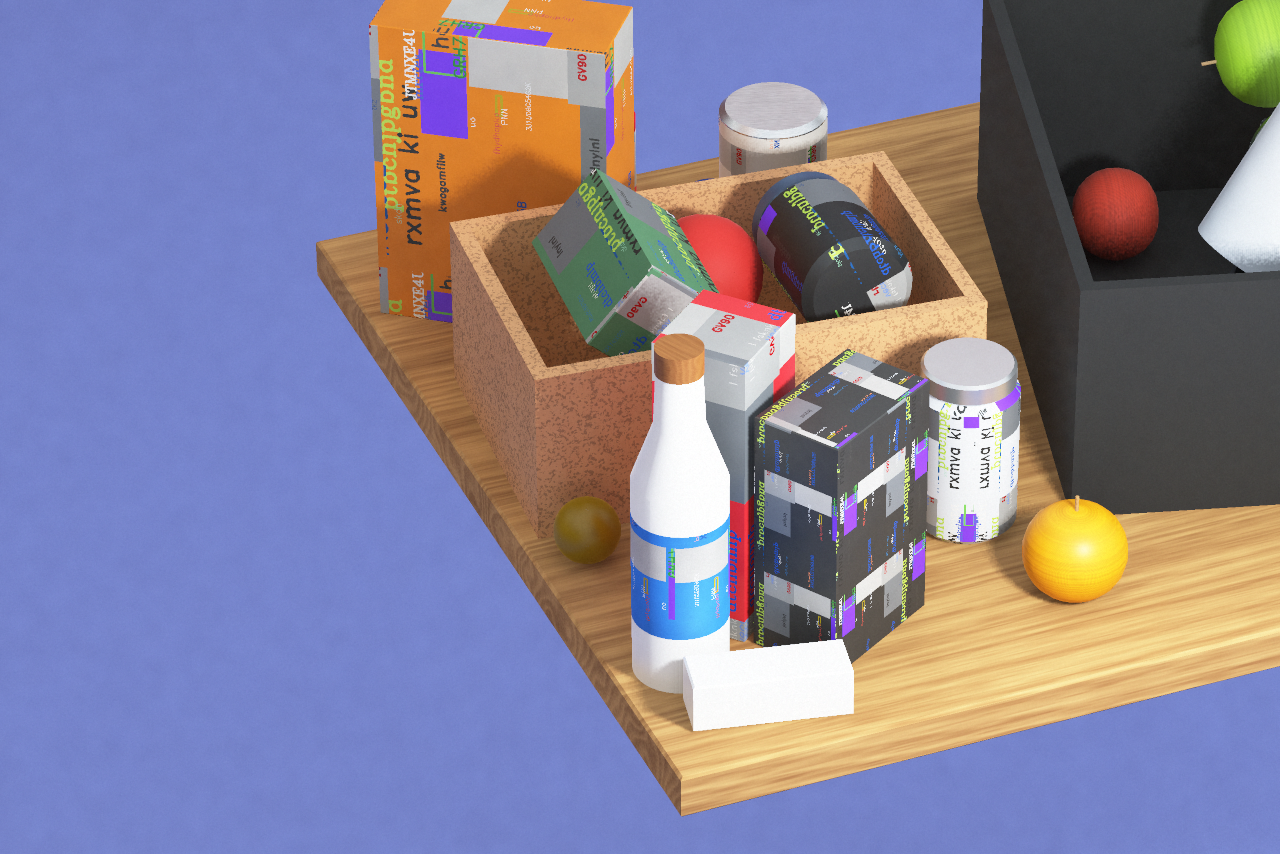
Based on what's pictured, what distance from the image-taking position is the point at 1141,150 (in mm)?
3744

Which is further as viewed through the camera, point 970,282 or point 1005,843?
point 1005,843

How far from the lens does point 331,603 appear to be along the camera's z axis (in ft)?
15.964

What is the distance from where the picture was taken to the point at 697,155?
18.145 feet

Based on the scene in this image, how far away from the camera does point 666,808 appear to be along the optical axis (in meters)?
4.606

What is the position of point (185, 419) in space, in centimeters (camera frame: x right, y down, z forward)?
(-43.3, -0.7, 512.3)

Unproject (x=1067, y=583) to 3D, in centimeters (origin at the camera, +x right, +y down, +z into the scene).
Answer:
(26.4, 9.7, 332.0)

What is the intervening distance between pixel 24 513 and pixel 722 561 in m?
1.861

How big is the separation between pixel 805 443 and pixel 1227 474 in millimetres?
350

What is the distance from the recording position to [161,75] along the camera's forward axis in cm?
568.0

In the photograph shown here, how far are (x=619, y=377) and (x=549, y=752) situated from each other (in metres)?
1.346

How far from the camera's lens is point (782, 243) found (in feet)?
11.358

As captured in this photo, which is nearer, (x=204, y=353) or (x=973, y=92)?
(x=204, y=353)

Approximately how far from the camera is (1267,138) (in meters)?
3.468

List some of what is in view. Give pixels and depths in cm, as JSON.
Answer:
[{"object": "block", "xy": [768, 685], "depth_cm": 323.1}]

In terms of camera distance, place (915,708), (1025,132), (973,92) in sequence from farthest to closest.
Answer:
(973,92), (1025,132), (915,708)

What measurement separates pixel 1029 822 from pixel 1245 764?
0.682ft

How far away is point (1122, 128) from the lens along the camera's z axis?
146.94 inches
